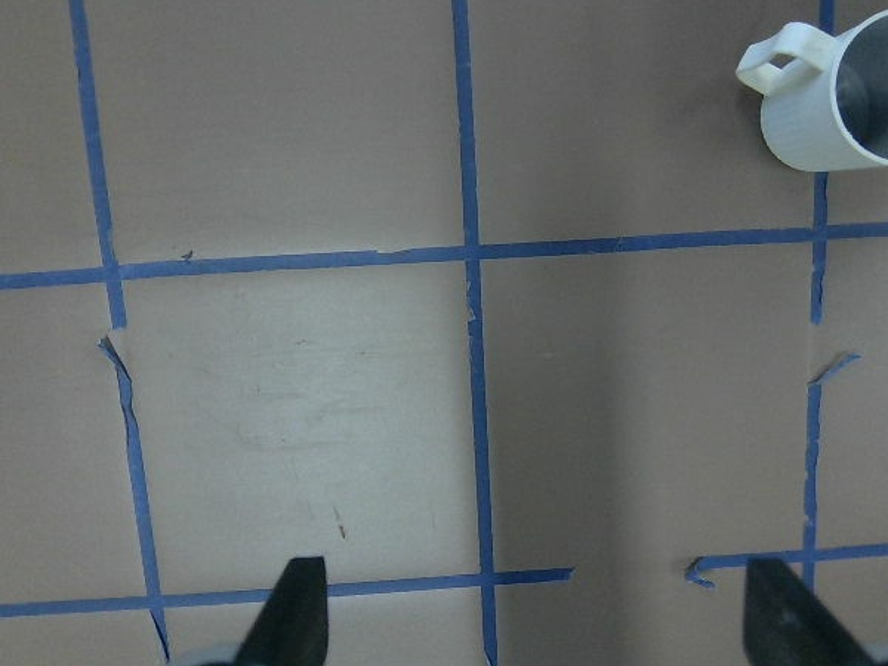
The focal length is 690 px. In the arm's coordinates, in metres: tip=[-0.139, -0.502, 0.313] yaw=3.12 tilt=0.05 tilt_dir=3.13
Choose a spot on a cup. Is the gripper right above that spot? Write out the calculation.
Cup: at (856, 99)
Where the gripper would land: (476, 360)
Error right in the image ≈ 0.257 m
Error up in the image ≈ 0.170 m
Image right, in the arm's axes = (cos(yaw), sin(yaw)) = (cos(3.12), sin(3.12)) = (-1.000, 0.022)
Image up, in the arm's axes = (-sin(yaw), cos(yaw)) = (-0.022, -1.000)
Move = error right · image right + error up · image up = 0.257 · (-1.000, 0.022) + 0.170 · (-0.022, -1.000) = (-0.261, -0.164) m
Goal = tip + move = (-0.139, -0.502) + (-0.261, -0.164) = (-0.400, -0.666) m
Distance to move = √((-0.261)² + (-0.164)²) = 0.308 m
Lined up (within 0.02 m)? 0.308 ≥ 0.02, so no
